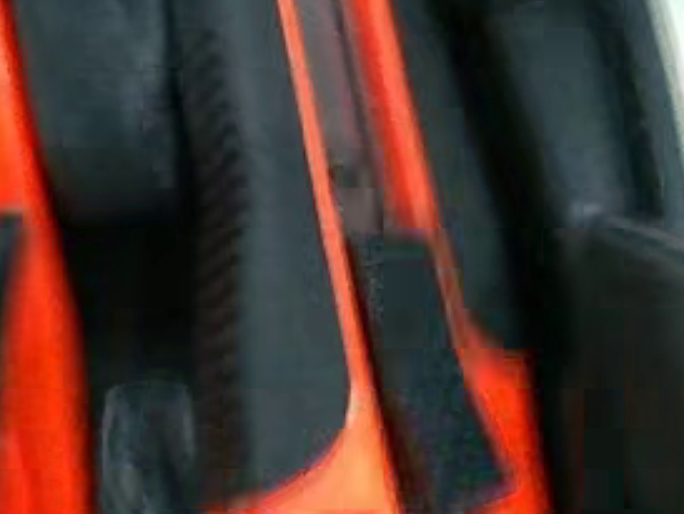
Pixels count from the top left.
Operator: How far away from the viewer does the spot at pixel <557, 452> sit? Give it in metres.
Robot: 0.101 m
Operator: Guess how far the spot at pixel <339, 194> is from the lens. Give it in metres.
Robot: 0.102 m
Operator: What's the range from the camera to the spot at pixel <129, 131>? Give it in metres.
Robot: 0.099 m
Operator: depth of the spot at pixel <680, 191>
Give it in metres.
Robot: 0.111 m
